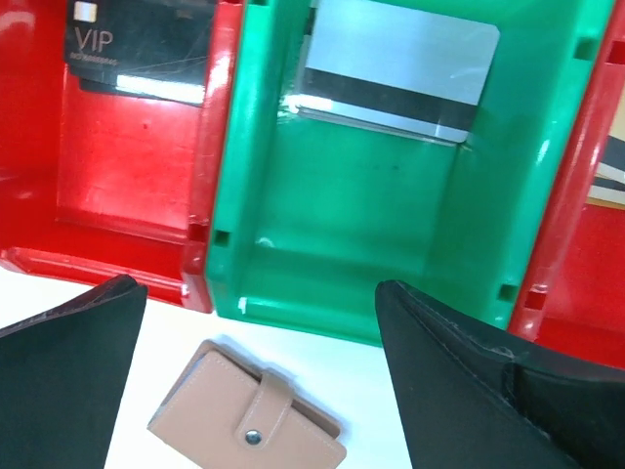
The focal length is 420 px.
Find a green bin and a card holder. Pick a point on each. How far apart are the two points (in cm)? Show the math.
Green bin: pixel (355, 207), depth ≈ 23.4 cm
Card holder: pixel (232, 419), depth ≈ 25.2 cm
Gap in the image plane ≈ 14.4 cm
Depth gap = 25.2 − 23.4 = 1.8 cm
Straight-line distance = √(gap in the image plane² + depth gap²) = √(14.4² + 1.8²) = 14.5 cm
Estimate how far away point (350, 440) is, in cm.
27.0
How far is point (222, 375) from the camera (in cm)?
24.8
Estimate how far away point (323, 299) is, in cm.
21.6
